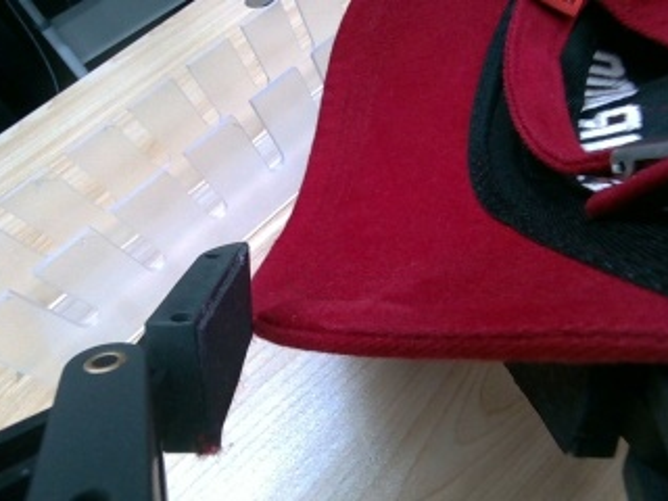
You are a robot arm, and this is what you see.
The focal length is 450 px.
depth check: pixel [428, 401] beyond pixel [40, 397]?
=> No.
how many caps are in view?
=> just one
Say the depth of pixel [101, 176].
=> 23.9 cm.
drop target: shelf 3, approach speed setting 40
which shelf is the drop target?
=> shelf 3
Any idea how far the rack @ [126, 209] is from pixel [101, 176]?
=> 6.6 cm.
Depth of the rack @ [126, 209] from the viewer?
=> 18.9 cm.
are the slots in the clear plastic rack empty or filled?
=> empty
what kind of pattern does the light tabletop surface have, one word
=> woodgrain
